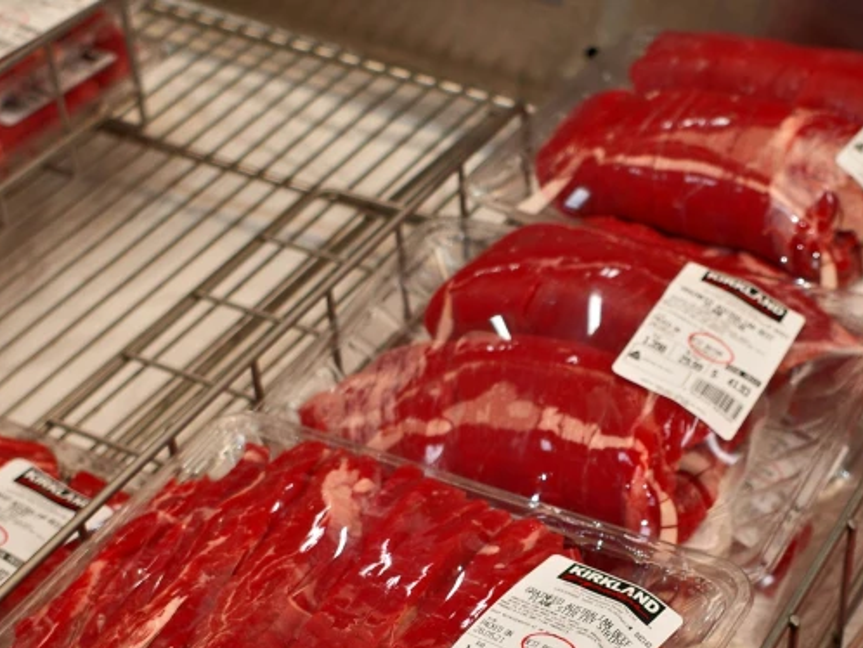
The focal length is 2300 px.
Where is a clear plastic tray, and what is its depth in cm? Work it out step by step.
Position in the image: (754, 454)
Edges: (354, 314), (843, 449)
Span in the image = √((843 - 354)² + (449 - 314)²) = 507 px
True span ≈ 23.9 cm
Depth = focal length × true span / span in the image = 2300 × 23.9 / 507 = 108.4 cm
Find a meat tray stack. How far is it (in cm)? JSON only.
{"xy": [756, 162], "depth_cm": 111.4}
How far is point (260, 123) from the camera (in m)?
1.402
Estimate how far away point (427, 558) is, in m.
0.940
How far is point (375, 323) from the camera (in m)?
1.135
